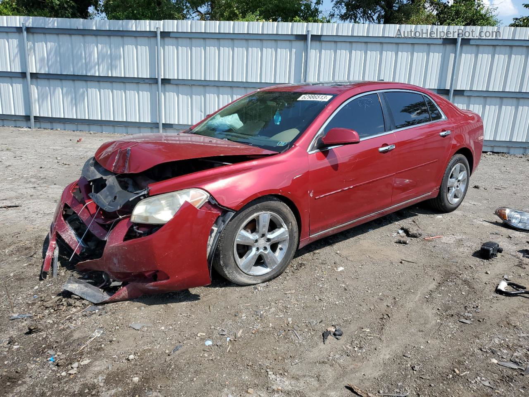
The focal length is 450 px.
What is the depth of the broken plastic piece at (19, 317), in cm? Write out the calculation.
Edges: (9, 318), (32, 315)
Real size ~ 16.7 cm
Apparent size = sqrt((32 - 9)**2 + (318 - 315)**2) = 23 px
Depth = focal length * real size / apparent size = 450 * 16.7 / 23 = 326.7 cm
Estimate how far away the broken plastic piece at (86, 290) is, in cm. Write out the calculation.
Edges: (66, 281), (107, 300)
Real size ~ 33.7 cm
Apparent size = sqrt((107 - 66)**2 + (300 - 281)**2) = 45 px
Depth = focal length * real size / apparent size = 450 * 33.7 / 45 = 337.0 cm
